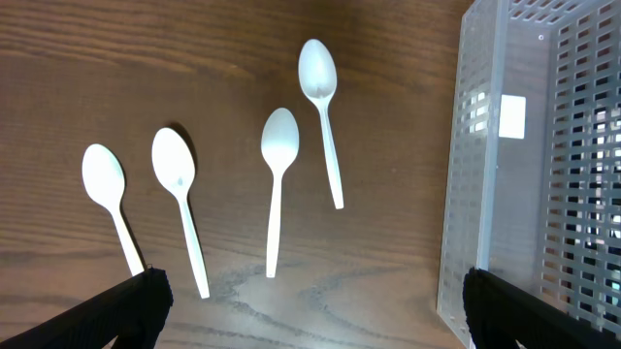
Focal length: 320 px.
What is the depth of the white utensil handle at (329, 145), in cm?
32.3
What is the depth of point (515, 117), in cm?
33.2
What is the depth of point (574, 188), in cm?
29.7
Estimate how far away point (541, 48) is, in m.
0.336
